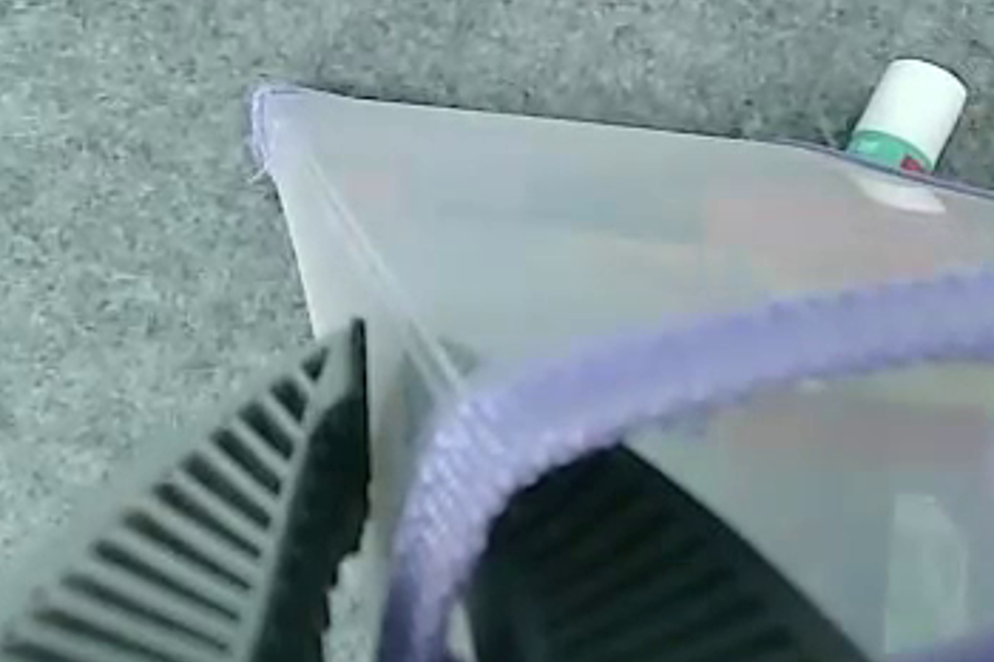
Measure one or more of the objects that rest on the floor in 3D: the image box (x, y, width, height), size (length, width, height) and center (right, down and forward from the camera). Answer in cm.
white green glue stick: [846, 60, 122, 113], [3.1, 1.9, 2.7], [9.4, -4.8, 29.9] cm

